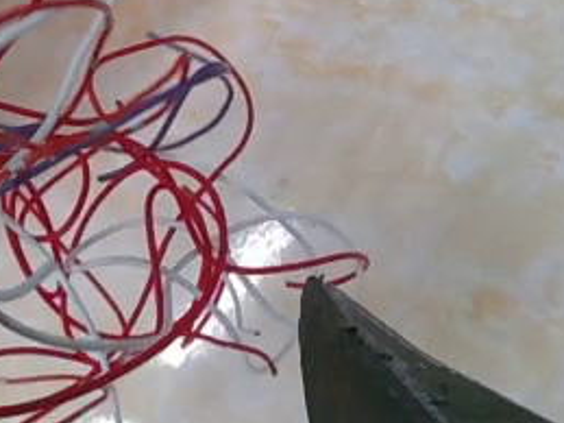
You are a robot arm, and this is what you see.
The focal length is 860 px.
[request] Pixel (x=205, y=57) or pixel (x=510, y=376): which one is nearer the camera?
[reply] Pixel (x=510, y=376) sits closer.
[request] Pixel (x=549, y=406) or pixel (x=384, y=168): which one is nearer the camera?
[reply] Pixel (x=549, y=406) sits closer.
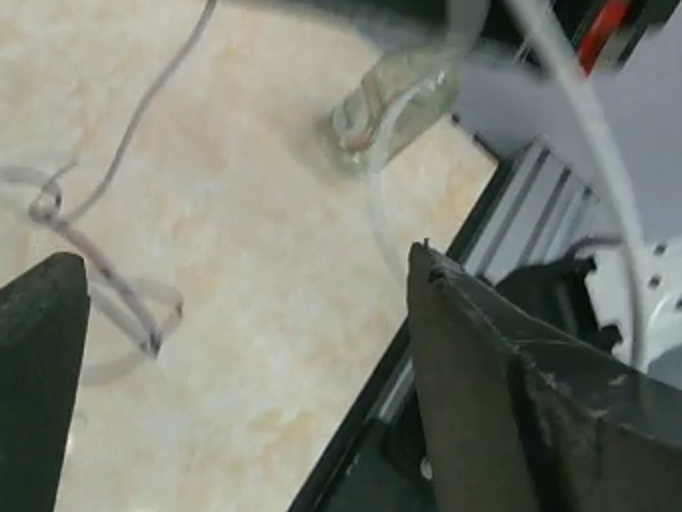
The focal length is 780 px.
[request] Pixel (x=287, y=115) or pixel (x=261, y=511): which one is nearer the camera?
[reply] Pixel (x=261, y=511) sits closer.
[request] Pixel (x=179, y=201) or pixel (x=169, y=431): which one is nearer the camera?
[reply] Pixel (x=169, y=431) sits closer.
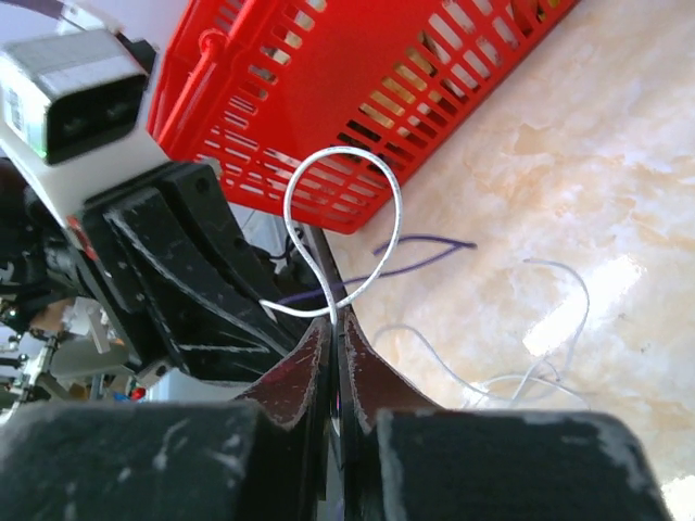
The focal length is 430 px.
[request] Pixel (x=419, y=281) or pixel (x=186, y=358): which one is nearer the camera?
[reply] Pixel (x=186, y=358) sits closer.
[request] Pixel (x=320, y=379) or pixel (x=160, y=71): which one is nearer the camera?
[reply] Pixel (x=320, y=379) sits closer.
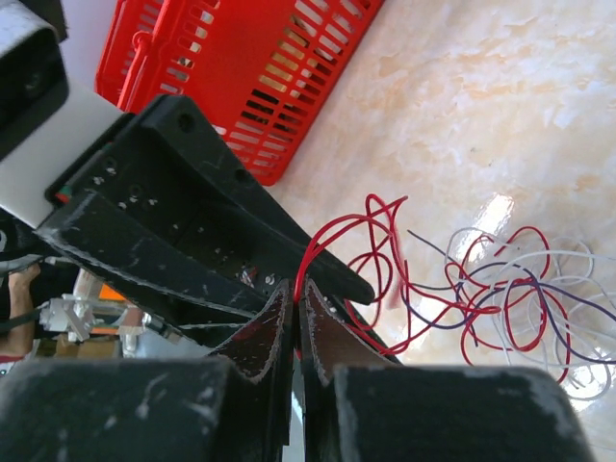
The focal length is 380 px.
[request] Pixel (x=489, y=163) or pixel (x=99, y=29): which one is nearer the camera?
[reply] Pixel (x=489, y=163) sits closer.
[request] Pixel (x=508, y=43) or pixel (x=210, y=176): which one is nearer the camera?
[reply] Pixel (x=210, y=176) sits closer.
